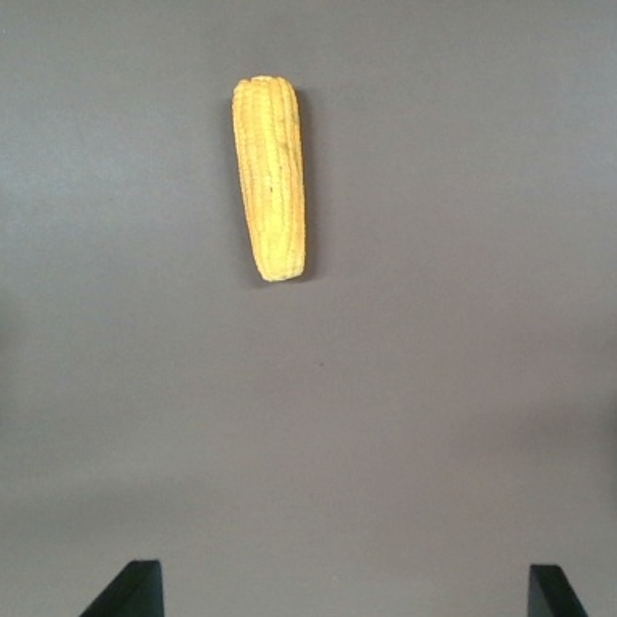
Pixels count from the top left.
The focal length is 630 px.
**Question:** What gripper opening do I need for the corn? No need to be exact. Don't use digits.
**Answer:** five centimetres

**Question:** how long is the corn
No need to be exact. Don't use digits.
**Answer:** fifteen centimetres

